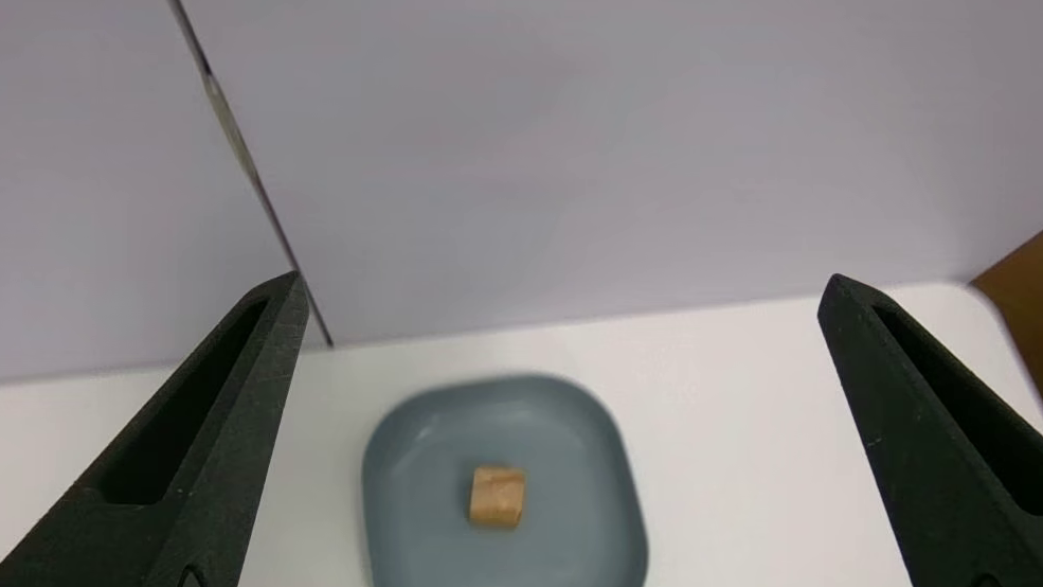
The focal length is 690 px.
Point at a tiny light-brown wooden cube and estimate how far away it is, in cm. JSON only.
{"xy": [499, 480], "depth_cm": 34.3}
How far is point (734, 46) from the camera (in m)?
0.226
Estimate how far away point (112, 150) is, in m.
0.228
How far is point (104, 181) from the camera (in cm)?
24.2
